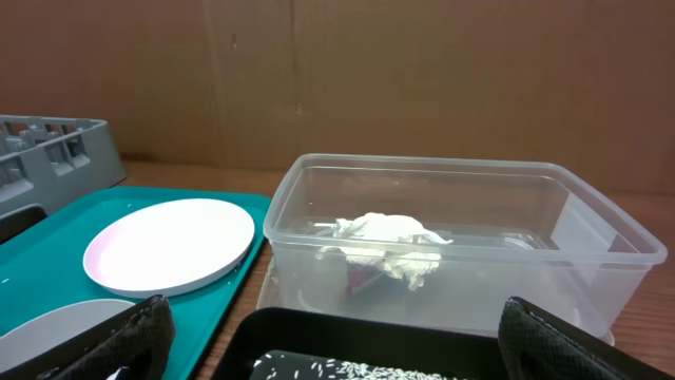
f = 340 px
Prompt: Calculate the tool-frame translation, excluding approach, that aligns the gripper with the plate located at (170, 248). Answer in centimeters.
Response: 20.0 cm to the left, then 16.5 cm down

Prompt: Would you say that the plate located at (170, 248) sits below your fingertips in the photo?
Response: no

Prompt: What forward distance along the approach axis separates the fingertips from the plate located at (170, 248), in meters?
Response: 0.271 m

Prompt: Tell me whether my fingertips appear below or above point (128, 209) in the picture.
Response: below

